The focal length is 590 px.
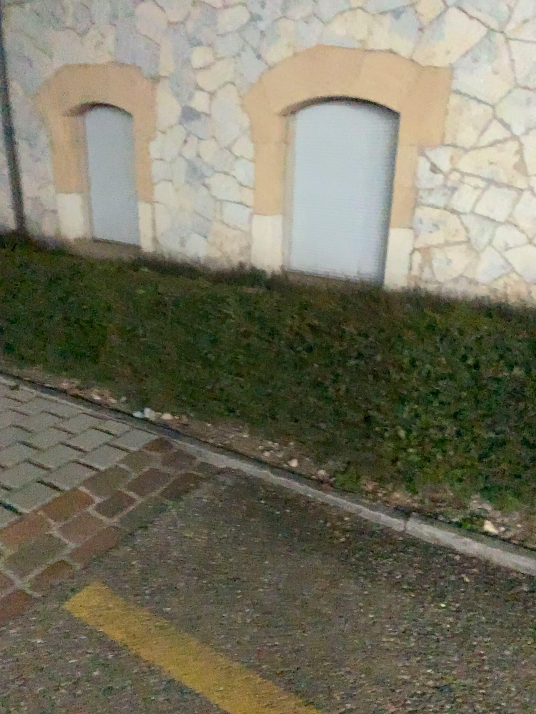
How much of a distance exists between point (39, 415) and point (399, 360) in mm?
2039

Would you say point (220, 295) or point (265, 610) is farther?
point (220, 295)

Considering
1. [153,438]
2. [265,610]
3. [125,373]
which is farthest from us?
[125,373]

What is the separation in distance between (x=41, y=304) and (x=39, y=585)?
1.93 meters

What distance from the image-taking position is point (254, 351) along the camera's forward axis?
268cm

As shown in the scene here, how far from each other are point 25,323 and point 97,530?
1768 millimetres

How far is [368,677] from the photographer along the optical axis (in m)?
1.71

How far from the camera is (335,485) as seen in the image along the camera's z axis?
2623 mm

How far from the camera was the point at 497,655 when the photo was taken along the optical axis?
69.2 inches

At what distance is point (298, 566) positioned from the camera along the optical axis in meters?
2.16

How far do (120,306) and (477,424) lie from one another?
1.94 meters

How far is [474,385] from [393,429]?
40 cm

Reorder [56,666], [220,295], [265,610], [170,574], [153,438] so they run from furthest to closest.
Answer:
[153,438] > [220,295] > [170,574] > [265,610] > [56,666]

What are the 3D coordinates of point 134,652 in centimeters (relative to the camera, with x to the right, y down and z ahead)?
(-40, 92, 179)

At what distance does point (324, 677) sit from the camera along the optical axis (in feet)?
5.63

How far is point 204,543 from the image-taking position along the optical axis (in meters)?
2.28

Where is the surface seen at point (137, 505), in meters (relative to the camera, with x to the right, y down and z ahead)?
(-0.56, 0.67, 2.53)

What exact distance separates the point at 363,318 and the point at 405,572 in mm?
957

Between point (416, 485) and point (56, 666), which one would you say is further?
point (416, 485)

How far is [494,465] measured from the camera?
2152mm

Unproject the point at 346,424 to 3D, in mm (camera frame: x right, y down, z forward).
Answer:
(339, 320, 2525)

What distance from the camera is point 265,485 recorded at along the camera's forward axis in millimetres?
2648

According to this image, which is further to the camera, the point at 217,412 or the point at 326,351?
the point at 217,412
